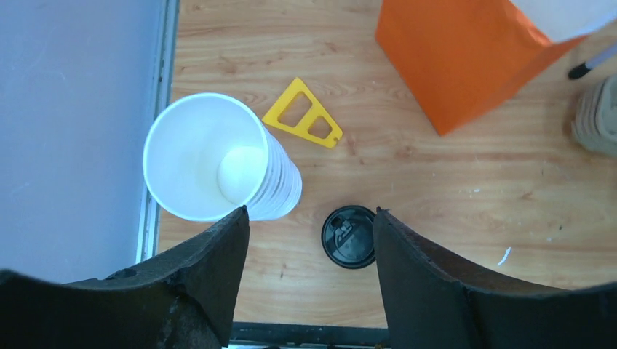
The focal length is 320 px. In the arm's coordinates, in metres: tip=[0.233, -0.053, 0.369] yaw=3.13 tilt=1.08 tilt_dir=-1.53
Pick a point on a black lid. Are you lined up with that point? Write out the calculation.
Black lid: pixel (348, 225)
Spot straight below the gripper: (332, 230)
Offset right in the picture ≈ 0.023 m
Offset up in the picture ≈ 0.006 m
Picture right, in the arm's axes = (cos(yaw), sin(yaw)) = (cos(3.13), sin(3.13)) = (-1.000, 0.012)
Picture up, in the arm's axes = (-sin(yaw), cos(yaw)) = (-0.012, -1.000)
Move = offset right * picture right + offset up * picture up = 0.023 * (-1.000, 0.012) + 0.006 * (-0.012, -1.000) = (-0.023, -0.006) m
Target = tip + move = (0.233, -0.053) + (-0.023, -0.006) = (0.210, -0.059) m
Length of the move = sqrt((-0.023)^2 + (-0.006)^2) = 0.024 m
Lined up (within 0.02 m)? 0.024 >= 0.02, so no
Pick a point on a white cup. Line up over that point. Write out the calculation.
White cup: pixel (219, 167)
Spot straight below the gripper: (332, 230)
Offset right in the picture ≈ -0.107 m
Offset up in the picture ≈ 0.056 m
Picture right, in the arm's axes = (cos(yaw), sin(yaw)) = (cos(3.13), sin(3.13)) = (-1.000, 0.012)
Picture up, in the arm's axes = (-sin(yaw), cos(yaw)) = (-0.012, -1.000)
Move = offset right * picture right + offset up * picture up = -0.107 * (-1.000, 0.012) + 0.056 * (-0.012, -1.000) = (0.106, -0.057) m
Target = tip + move = (0.233, -0.053) + (0.106, -0.057) = (0.339, -0.110) m
Length of the move = sqrt(0.106^2 + (-0.057)^2) = 0.120 m
Lined up to begin with (within 0.02 m)? 0.120 >= 0.02, so no
